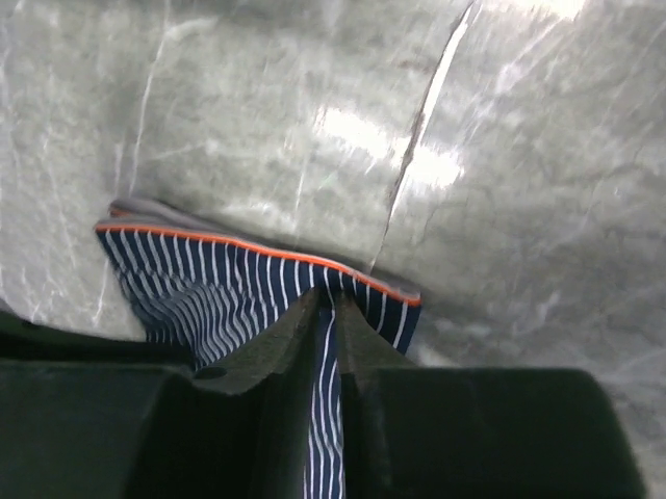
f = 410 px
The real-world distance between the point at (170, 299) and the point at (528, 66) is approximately 19.0 centimeters.
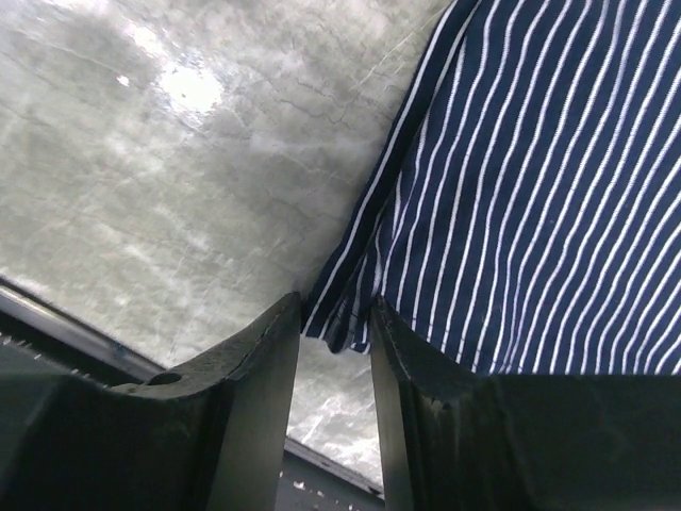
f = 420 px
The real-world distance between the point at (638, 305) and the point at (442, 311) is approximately 8.0 centimeters.
